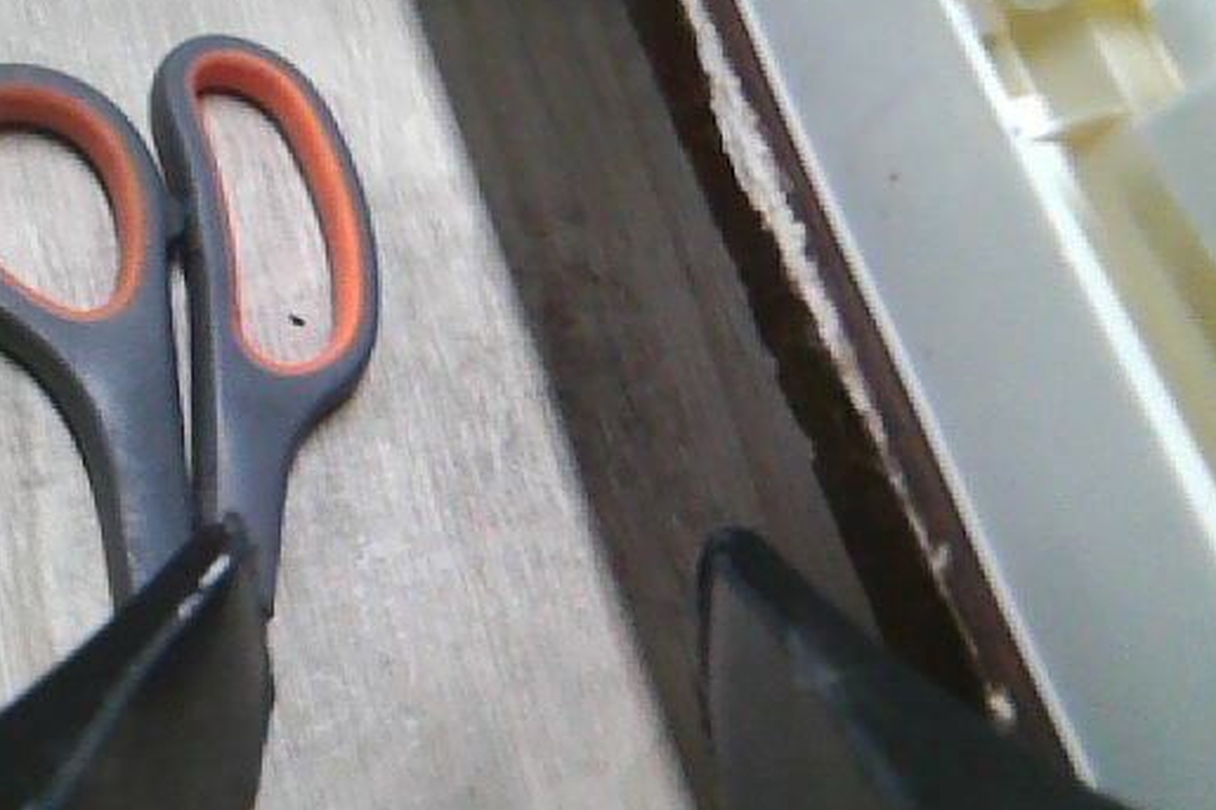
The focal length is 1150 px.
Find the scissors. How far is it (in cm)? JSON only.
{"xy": [105, 360], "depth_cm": 18.1}
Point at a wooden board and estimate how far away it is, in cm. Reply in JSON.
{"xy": [567, 407], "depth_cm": 23.1}
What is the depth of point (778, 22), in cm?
16.5
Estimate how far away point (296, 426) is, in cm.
19.1
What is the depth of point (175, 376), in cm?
18.9
